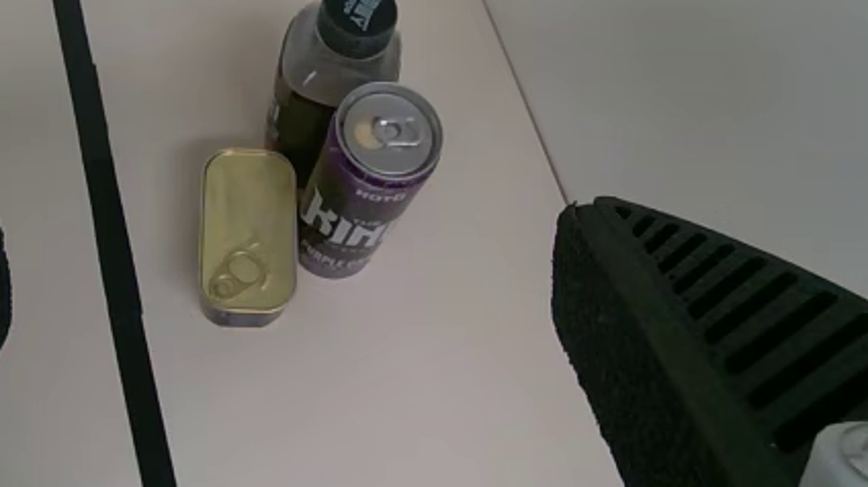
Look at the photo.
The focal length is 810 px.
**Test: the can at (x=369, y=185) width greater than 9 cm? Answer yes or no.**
No.

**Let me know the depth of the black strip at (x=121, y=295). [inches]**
19.2 in.

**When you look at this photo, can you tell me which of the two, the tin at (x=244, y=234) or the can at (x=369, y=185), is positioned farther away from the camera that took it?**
The tin.

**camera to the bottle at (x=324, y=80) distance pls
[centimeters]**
43.0 cm.

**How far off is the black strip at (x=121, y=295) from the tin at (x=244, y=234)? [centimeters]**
8.8 cm.

